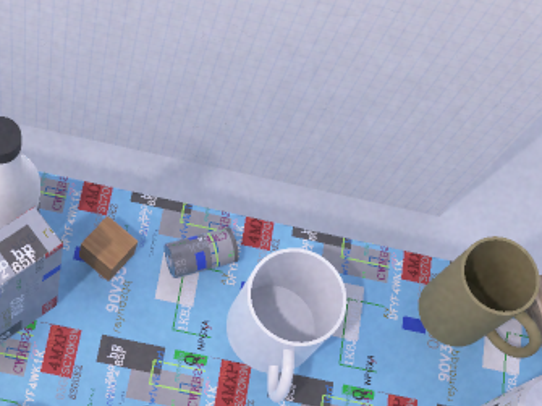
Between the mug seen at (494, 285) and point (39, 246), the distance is 44 centimeters.
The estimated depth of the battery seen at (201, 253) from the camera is 101 centimeters.
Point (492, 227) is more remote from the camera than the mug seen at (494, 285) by 81 centimeters.
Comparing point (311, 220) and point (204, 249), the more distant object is point (311, 220).
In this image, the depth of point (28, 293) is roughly 89 centimeters.
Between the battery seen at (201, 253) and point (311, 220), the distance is 80 centimeters.
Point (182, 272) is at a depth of 101 centimeters.
